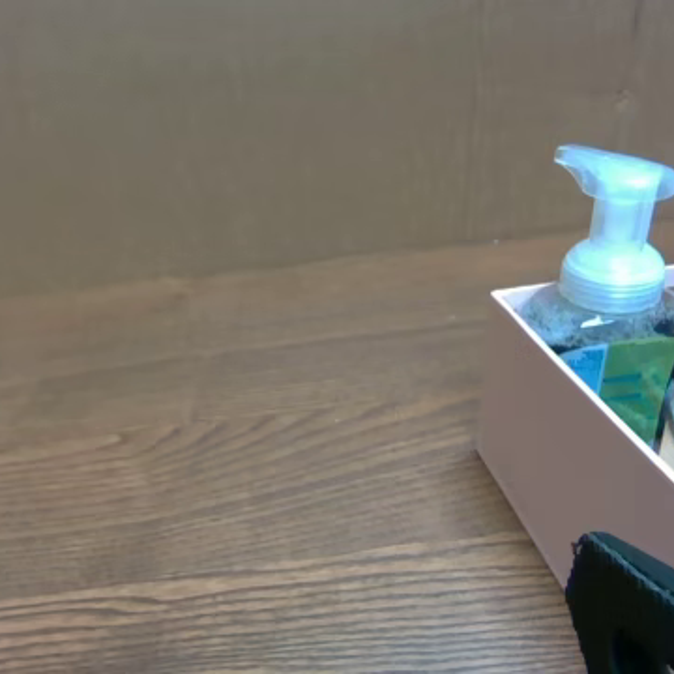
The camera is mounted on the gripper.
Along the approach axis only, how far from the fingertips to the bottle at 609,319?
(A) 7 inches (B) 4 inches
A
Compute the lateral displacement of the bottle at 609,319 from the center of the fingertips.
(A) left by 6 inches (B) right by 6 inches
B
